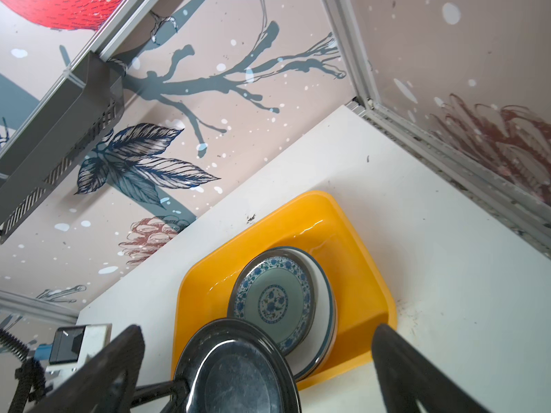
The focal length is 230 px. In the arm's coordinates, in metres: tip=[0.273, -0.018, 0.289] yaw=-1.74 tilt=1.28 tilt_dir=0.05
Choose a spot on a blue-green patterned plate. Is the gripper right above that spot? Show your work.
Blue-green patterned plate: pixel (271, 300)
Where the gripper would land: (400, 401)
Error right in the picture ≈ -0.134 m
Error up in the picture ≈ 0.118 m
Picture right, in the arm's axes = (cos(yaw), sin(yaw)) = (cos(-1.74), sin(-1.74)) = (-0.168, -0.986)
Picture up, in the arm's axes = (-sin(yaw), cos(yaw)) = (0.986, -0.168)
Move = error right · picture right + error up · picture up = -0.134 · (-0.168, -0.986) + 0.118 · (0.986, -0.168) = (0.139, 0.112) m
Goal = tip + move = (0.273, -0.018) + (0.139, 0.112) = (0.412, 0.094) m
Length of the move = √(0.139² + 0.112²) = 0.179 m
Lined up (within 0.02 m)? 0.179 ≥ 0.02, so no
